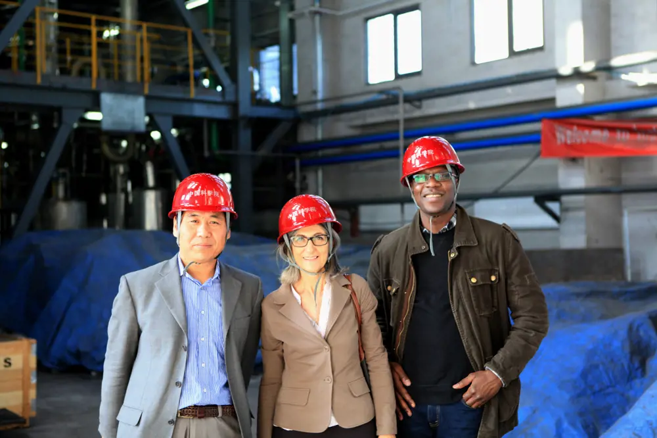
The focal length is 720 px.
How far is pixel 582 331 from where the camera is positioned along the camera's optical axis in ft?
17.3

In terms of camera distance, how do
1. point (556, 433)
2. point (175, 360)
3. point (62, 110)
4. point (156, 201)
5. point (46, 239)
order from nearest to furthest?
point (175, 360), point (556, 433), point (46, 239), point (62, 110), point (156, 201)

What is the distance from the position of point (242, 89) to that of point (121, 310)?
1150 centimetres

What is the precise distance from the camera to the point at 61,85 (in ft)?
38.1

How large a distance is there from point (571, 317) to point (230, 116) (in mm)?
8967

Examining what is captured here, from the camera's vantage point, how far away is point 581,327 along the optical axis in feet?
17.7

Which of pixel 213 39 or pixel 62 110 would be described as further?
pixel 213 39

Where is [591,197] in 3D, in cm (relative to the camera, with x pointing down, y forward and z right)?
(-31, 1055, 386)

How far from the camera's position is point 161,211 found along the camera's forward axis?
14.9m

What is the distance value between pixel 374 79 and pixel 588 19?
185 inches

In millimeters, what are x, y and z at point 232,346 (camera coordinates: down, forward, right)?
(459, 2594, -345)

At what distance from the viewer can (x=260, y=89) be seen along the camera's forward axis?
1622cm

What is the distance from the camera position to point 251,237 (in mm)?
10961

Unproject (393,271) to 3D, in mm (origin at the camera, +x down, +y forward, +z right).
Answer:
(211, 2900, 261)

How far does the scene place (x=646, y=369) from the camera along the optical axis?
4.94 meters

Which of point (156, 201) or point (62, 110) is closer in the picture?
point (62, 110)

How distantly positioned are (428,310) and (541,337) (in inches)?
17.2

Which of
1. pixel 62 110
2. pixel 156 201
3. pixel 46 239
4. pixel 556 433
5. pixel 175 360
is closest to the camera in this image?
pixel 175 360

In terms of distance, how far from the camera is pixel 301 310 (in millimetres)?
2705

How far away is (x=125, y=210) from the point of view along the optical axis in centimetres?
1523

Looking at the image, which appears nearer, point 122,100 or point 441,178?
point 441,178

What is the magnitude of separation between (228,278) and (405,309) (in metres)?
0.69

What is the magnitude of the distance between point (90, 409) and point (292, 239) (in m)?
4.88
